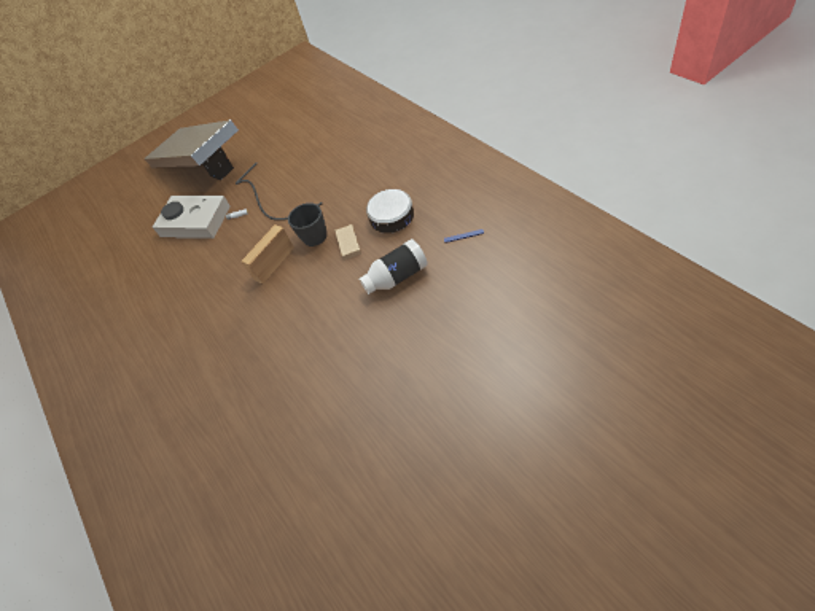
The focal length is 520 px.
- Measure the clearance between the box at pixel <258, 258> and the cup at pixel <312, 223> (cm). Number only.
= 1.2
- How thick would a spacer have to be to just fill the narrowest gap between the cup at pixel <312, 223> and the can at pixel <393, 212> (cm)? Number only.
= 7.8
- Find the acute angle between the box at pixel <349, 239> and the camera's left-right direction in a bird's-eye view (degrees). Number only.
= 74
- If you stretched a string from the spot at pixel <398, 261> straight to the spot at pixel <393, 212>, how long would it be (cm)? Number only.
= 12.9
